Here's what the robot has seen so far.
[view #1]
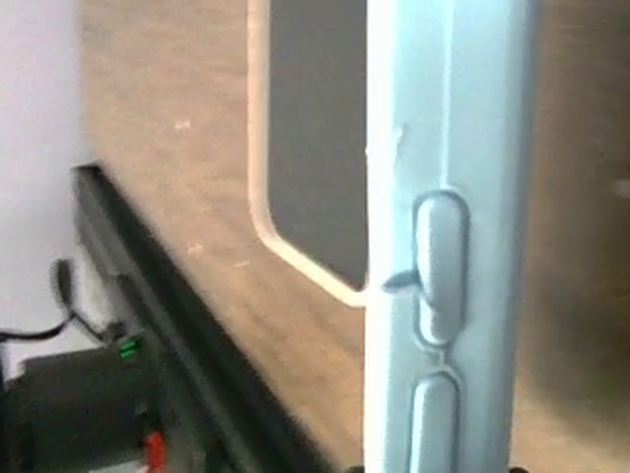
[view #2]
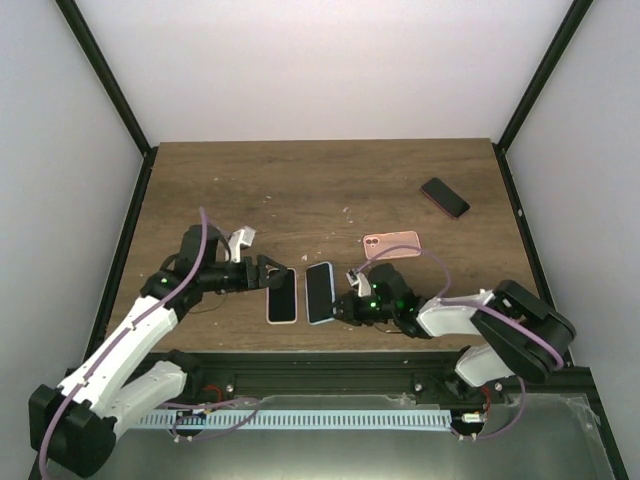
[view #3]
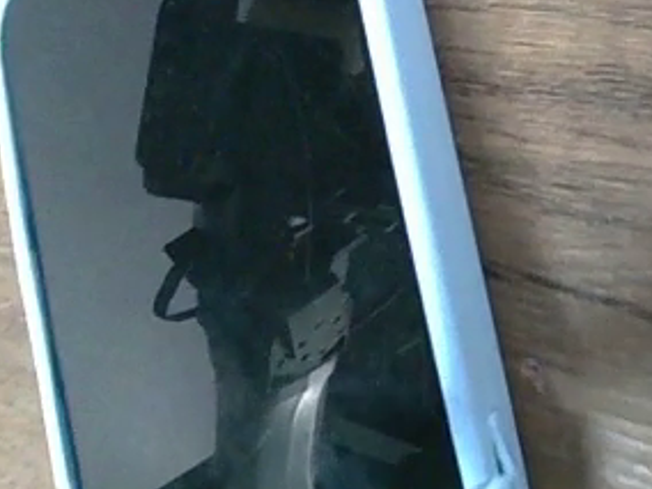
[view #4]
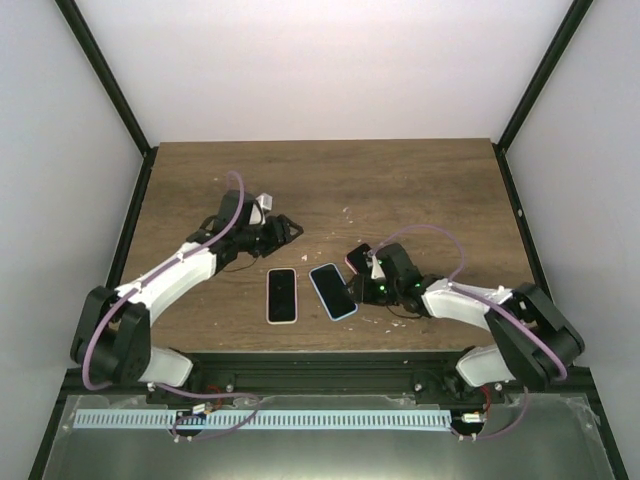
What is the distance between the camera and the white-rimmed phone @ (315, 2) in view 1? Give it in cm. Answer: approximately 18.4 cm
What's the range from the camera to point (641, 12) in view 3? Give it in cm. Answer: approximately 9.3 cm
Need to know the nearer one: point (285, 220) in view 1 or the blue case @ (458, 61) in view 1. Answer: the blue case @ (458, 61) in view 1
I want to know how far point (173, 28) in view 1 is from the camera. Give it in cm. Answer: approximately 34.9 cm
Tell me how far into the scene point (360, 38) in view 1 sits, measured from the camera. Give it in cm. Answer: approximately 16.6 cm
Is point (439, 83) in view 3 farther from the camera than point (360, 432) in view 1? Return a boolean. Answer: false
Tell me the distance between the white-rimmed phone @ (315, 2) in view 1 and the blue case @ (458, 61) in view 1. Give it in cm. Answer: approximately 13.5 cm
